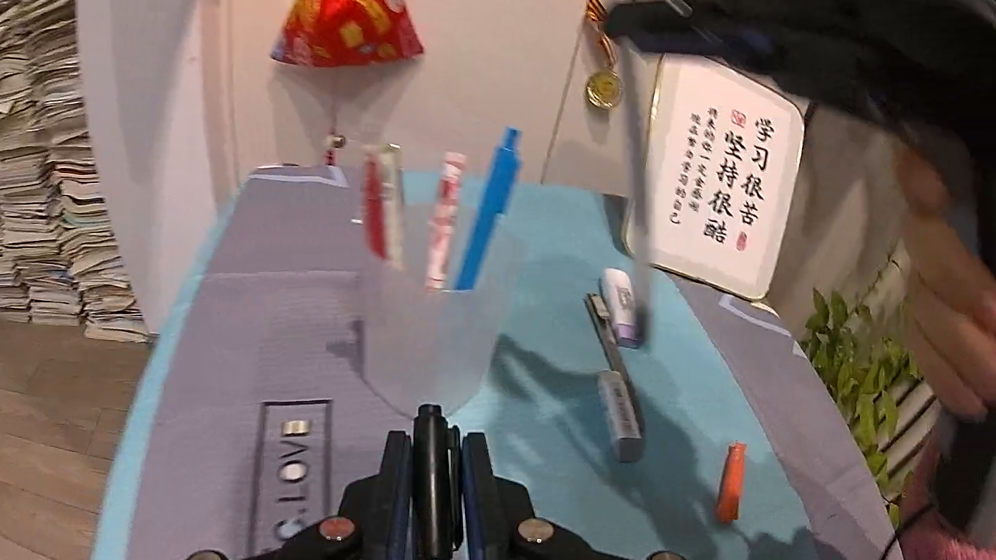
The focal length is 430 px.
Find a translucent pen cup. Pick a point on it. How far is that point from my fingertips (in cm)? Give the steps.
Where the fingertips would meet: at (440, 449), depth ~ 13.1 cm
Translucent pen cup: at (425, 342), depth ~ 19.8 cm
Forward = object depth - fingertip depth = 19.8 - 13.1 = 6.7 cm
Right of the fingertips ~ -0.7 cm
Down from the fingertips ~ -3.2 cm
Total distance = sqrt(forward**2 + right**2 + down**2) = sqrt(6.7**2 + (-0.7)**2 + (-3.2)**2) = 7.5 cm
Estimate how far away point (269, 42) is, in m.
0.488
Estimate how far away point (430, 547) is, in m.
0.092
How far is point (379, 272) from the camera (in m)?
0.187
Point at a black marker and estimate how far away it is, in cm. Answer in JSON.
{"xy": [429, 438], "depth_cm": 11.1}
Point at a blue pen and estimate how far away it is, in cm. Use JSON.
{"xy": [503, 170], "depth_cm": 19.7}
